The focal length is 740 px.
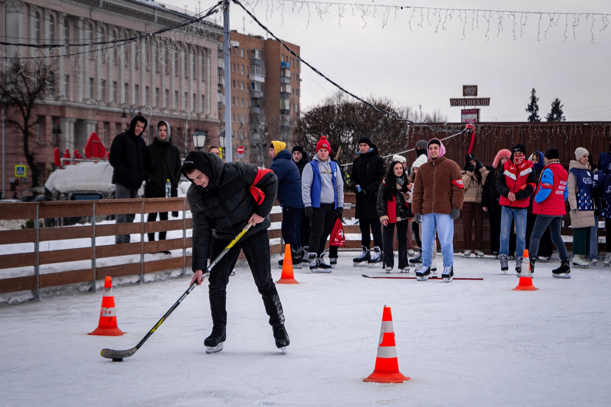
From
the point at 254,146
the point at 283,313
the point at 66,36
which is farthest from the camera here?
the point at 254,146

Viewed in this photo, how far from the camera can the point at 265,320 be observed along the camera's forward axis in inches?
297

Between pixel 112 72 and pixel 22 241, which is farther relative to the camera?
pixel 112 72

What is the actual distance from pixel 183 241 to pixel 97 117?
154ft

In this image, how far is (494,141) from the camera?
52.9 feet

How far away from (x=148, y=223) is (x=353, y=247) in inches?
223

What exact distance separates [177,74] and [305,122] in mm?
26802

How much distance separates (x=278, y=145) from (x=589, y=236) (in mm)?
5968

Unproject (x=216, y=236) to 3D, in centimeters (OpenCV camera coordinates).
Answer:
(-73, 27, 614)

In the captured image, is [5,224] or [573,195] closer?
[5,224]

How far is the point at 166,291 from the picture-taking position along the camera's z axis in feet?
31.6

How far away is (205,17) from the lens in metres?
16.1

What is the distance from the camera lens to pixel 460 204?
10412 mm

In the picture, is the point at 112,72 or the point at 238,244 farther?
the point at 112,72

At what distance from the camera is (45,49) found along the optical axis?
149 ft

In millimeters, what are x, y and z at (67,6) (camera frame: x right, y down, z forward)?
(-16279, -13503, 50700)

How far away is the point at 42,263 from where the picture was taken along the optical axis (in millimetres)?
8890

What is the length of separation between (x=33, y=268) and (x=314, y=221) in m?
4.48

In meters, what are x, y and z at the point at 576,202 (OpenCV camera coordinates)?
(4.77, -0.01, 12.95)

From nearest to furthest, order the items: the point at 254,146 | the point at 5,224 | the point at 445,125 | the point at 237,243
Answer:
1. the point at 237,243
2. the point at 5,224
3. the point at 445,125
4. the point at 254,146

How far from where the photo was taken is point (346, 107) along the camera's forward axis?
1599 inches

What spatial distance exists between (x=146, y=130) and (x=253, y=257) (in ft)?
156

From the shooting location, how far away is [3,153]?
45.5m
